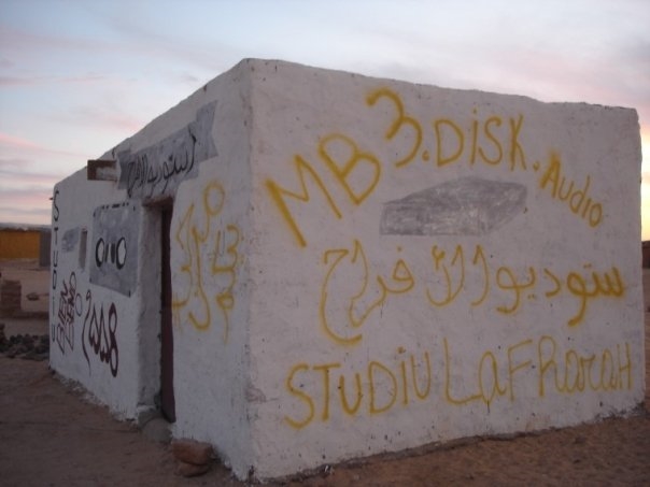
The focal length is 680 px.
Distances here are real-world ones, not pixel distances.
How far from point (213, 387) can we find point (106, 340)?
308cm

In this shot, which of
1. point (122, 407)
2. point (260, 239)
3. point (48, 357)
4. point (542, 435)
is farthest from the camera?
point (48, 357)

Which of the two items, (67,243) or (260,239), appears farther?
(67,243)

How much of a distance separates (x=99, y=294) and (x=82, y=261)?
1069mm

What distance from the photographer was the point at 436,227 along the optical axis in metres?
5.39

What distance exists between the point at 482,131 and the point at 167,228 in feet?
10.2

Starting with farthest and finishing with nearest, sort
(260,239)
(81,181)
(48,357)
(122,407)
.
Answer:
1. (48,357)
2. (81,181)
3. (122,407)
4. (260,239)

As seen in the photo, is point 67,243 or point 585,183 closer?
point 585,183

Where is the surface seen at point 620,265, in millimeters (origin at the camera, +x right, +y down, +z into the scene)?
(2758, 201, 6348)

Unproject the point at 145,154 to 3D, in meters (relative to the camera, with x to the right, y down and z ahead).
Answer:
(-1.77, -0.88, 6.71)

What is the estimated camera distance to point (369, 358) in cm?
504

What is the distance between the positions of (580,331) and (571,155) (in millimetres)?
1582

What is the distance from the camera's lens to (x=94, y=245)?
8195 millimetres

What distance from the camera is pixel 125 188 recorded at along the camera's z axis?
7215 mm

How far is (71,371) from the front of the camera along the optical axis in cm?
920

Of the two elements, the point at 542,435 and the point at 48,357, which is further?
the point at 48,357

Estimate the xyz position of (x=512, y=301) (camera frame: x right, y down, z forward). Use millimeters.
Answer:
(1576, 488, 5707)

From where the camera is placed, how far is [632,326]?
6375 millimetres

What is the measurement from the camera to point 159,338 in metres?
6.71

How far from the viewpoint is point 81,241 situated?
8953 mm

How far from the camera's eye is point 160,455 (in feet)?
18.7

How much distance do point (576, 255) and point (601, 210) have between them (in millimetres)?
532

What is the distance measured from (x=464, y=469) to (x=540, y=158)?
107 inches
